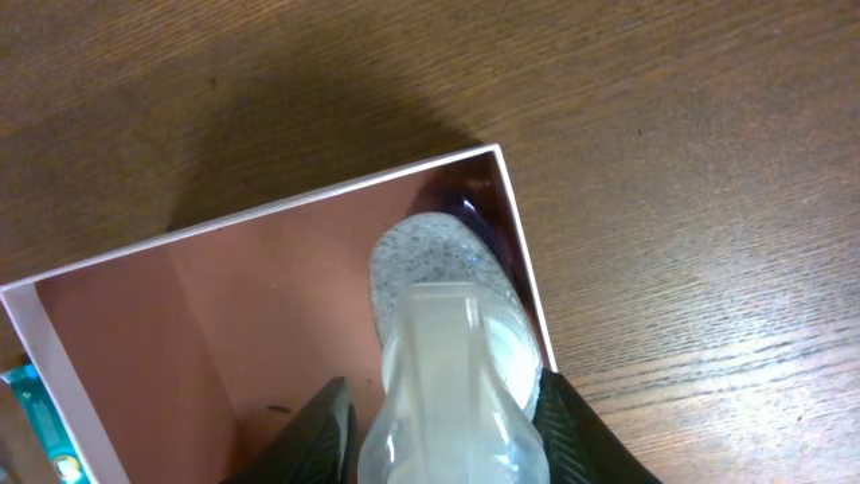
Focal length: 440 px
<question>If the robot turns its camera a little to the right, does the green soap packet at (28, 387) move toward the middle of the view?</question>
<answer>no</answer>
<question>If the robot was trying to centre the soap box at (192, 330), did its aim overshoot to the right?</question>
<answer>yes</answer>
